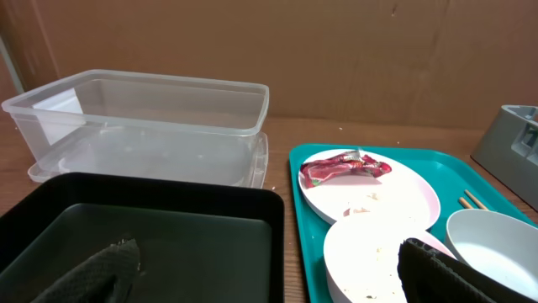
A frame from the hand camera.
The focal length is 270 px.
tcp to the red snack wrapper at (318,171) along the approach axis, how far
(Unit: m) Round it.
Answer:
Roughly 0.26 metres.
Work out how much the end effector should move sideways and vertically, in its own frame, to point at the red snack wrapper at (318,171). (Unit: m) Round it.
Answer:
It's 0.07 metres to the right and 0.12 metres down.
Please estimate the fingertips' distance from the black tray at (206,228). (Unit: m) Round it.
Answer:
About 0.24 metres straight-line.
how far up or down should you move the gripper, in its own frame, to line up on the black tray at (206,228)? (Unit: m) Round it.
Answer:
In the tool frame, the vertical correction needed to align with the black tray at (206,228) is 0.14 metres down.
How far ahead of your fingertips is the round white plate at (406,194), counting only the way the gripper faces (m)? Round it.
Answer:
About 0.25 metres.
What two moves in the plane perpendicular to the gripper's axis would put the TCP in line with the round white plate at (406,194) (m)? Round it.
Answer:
Aligning the claw with the round white plate at (406,194) in the end effector's frame takes 0.19 metres to the right and 0.15 metres down.
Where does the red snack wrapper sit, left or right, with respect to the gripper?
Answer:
right
